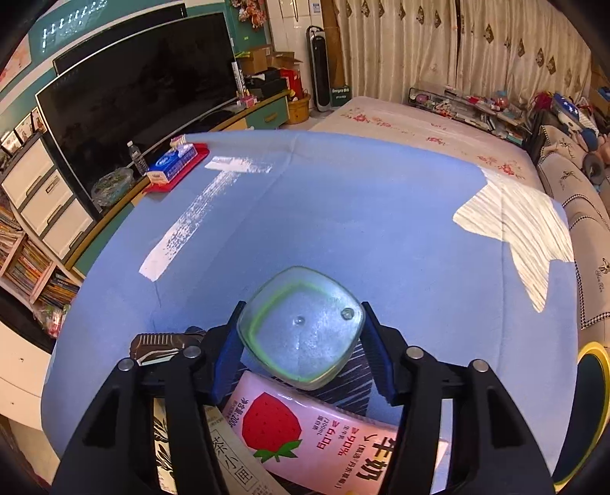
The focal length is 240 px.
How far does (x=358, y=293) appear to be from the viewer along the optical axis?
17.7 centimetres

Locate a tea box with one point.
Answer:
[229,457]

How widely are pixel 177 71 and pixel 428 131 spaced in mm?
1874

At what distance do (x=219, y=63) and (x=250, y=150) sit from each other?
1750 mm

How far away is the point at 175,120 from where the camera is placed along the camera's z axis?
4.313ft

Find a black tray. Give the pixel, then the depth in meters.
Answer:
[156, 345], 0.135 meters

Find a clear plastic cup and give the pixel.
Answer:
(301, 335)

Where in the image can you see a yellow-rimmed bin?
(595,400)

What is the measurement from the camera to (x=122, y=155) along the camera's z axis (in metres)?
1.064

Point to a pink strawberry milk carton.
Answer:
[305,434]

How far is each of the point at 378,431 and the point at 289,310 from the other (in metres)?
0.079

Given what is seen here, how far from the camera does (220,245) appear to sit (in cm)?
22.2

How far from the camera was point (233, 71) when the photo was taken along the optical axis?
1.410 meters

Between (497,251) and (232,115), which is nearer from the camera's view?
(497,251)

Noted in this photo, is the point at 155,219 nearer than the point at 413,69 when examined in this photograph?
Yes

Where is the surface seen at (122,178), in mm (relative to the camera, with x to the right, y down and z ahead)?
(-1010, -396, 984)

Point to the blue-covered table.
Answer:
(343, 229)

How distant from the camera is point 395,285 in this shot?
17.6cm

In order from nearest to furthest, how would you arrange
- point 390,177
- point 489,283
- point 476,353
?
point 476,353, point 489,283, point 390,177

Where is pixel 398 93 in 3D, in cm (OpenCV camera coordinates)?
(102.0, -166.5, 193.7)

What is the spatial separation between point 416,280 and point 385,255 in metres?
0.035

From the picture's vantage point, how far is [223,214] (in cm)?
24.9

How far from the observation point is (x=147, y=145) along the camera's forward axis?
3.958ft
